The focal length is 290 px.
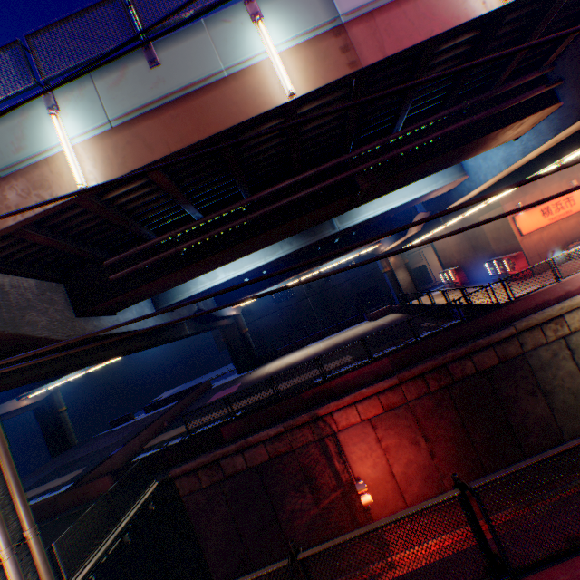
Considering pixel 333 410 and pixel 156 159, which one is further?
pixel 333 410

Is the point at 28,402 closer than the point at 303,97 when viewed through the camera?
No

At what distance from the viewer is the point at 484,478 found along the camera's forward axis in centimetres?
358

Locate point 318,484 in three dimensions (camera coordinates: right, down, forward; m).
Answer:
(1.39, 9.44, 14.08)

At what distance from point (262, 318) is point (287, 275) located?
22289 millimetres

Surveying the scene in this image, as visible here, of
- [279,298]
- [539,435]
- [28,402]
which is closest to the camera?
[539,435]

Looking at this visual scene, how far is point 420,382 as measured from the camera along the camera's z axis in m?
14.1

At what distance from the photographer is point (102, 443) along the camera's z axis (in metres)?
29.3

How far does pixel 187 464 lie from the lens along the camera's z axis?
1418cm

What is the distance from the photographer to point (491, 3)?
6.29 meters

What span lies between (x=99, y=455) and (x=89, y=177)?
1069 inches

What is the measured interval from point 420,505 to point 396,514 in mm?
322

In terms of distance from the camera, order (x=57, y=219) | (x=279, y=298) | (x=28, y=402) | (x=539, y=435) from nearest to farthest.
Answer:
(x=57, y=219), (x=539, y=435), (x=28, y=402), (x=279, y=298)

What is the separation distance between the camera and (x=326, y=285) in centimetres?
4869

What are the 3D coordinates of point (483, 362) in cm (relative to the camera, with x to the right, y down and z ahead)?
(932, 352, 1398)

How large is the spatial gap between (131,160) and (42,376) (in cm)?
837

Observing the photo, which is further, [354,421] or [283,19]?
[354,421]

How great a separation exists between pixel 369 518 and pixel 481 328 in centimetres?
998

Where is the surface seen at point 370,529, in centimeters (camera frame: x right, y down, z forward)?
(100, 298, 361)

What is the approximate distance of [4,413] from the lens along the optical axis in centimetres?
3170

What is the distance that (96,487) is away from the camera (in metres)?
14.7

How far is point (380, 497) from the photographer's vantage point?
45.6ft

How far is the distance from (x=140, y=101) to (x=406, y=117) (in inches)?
308
